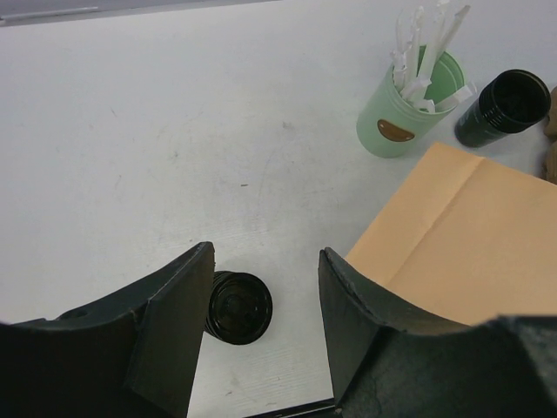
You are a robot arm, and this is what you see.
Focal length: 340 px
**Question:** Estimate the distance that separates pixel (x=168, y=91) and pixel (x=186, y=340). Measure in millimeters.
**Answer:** 567 millimeters

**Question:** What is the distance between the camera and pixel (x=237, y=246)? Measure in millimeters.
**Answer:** 542 millimeters

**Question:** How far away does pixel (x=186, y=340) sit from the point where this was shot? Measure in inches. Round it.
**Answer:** 4 inches

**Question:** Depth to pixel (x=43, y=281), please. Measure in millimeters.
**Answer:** 515 millimeters

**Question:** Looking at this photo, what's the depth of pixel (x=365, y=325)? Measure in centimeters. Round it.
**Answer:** 7 centimeters

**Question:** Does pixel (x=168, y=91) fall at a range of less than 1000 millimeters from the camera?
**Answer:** yes

